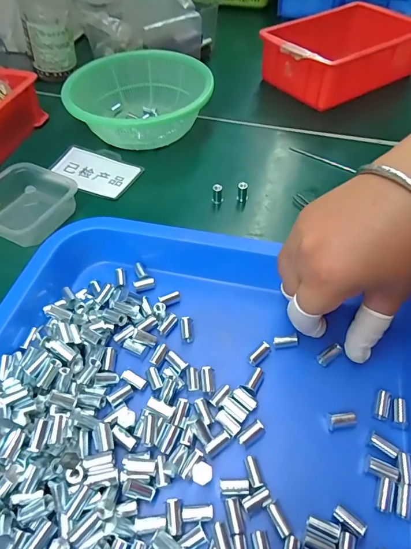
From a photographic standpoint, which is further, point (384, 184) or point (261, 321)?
point (261, 321)

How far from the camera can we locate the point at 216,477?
218mm

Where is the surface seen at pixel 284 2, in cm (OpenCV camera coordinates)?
(14.2, -49.0, 67.5)

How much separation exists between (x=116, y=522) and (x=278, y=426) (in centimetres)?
10.6

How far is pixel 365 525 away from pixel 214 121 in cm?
43.1

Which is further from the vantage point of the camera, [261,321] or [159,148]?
[159,148]

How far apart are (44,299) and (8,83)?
1.027 feet

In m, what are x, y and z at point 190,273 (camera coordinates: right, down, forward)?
(-0.012, -0.001, 0.312)

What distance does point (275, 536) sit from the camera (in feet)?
0.652

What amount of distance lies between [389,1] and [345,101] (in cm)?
30.0

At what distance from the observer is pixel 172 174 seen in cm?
40.5

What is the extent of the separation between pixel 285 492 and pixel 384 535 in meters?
0.053

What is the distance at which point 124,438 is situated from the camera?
22.9 centimetres

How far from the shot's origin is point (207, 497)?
8.34 inches

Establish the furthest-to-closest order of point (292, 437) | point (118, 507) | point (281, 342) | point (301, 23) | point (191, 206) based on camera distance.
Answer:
point (301, 23) → point (191, 206) → point (281, 342) → point (292, 437) → point (118, 507)

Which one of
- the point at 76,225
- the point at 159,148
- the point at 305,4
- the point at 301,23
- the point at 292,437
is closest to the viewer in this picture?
the point at 292,437

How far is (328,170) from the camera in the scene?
0.401 metres

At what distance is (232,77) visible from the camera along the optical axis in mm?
586

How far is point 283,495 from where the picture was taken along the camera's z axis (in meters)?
0.212

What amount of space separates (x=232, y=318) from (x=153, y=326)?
0.196 ft

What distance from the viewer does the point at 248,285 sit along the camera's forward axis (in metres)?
0.300

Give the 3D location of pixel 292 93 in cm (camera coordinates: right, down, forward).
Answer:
(11.6, -24.1, 49.9)

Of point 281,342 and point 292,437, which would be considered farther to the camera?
point 281,342
